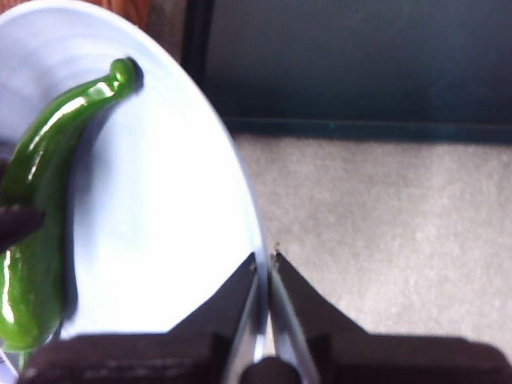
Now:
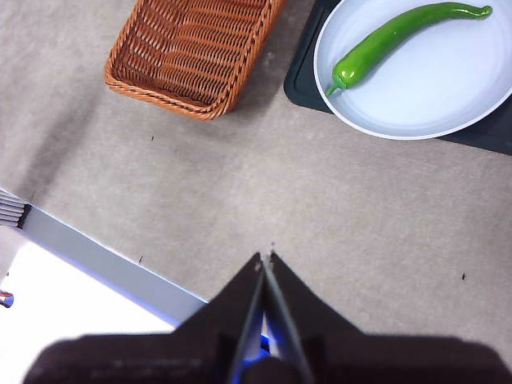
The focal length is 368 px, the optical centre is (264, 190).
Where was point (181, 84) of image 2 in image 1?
hidden
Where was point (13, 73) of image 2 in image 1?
out of view
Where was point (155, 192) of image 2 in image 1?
hidden
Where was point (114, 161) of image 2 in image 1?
hidden
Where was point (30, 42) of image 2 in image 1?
out of view
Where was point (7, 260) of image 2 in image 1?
out of view
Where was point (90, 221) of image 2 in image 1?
hidden
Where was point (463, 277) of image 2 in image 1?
hidden
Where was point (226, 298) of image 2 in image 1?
on the gripper
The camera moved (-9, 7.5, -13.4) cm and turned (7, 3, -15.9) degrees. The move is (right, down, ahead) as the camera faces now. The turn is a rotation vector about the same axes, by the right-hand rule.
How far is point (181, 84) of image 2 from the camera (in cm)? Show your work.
Same point in image 1: hidden, so can't triangulate
Estimated depth ≈ 48.8 cm
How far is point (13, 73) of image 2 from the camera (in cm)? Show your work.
Same point in image 1: out of view, so can't triangulate
Estimated depth ≈ 64.1 cm
